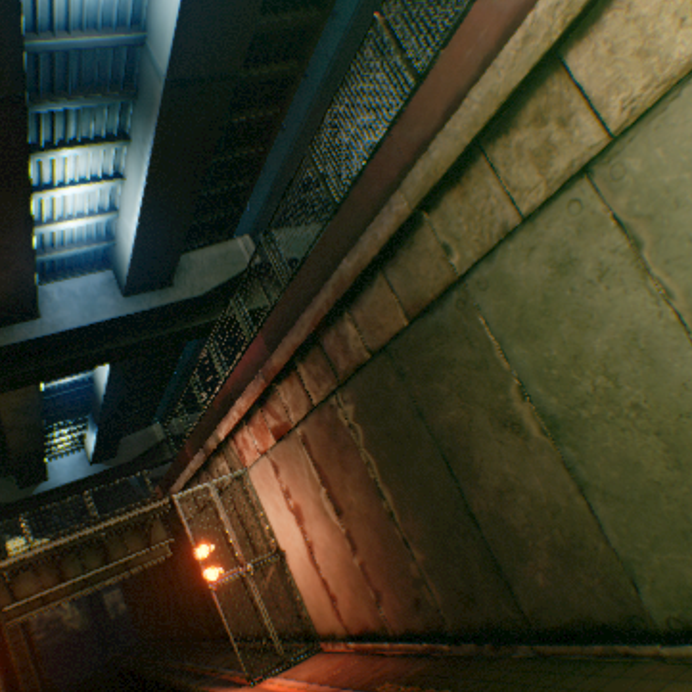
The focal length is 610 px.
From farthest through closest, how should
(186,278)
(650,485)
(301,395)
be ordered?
(186,278) > (301,395) > (650,485)

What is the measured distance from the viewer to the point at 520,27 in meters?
6.59

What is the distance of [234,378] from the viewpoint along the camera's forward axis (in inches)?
613

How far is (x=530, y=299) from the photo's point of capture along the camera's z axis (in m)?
7.51

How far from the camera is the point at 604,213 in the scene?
659 centimetres

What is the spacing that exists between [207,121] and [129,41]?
9.43ft

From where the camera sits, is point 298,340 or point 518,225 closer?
point 518,225

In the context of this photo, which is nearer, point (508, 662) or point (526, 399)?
point (526, 399)

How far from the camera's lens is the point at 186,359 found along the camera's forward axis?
42510mm

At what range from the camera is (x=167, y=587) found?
97.4 feet

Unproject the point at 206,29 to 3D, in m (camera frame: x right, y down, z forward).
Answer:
(-3.32, -7.19, 14.46)

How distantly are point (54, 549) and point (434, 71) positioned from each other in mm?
20713

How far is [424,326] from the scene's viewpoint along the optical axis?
9.03 m

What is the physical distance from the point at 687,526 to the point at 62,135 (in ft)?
56.6

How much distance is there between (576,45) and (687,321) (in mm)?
2734

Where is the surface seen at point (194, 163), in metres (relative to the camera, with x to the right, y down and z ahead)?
(-4.66, -5.42, 18.52)

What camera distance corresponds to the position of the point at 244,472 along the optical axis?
16025mm

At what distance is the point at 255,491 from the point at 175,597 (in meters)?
16.6

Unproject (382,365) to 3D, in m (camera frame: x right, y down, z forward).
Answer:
(0.51, 0.35, 10.06)

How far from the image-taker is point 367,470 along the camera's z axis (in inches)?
442

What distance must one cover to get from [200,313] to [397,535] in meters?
17.6

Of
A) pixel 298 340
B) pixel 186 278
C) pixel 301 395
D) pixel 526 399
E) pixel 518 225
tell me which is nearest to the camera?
pixel 518 225
